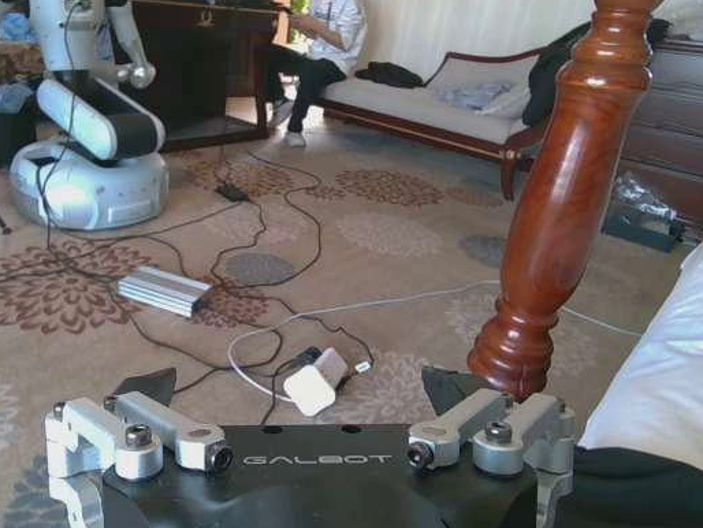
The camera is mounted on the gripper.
In reality, the white plug block is 0.10 metres wide.
Relative to the camera, the white plug block sits at a depth of 1.22 metres.
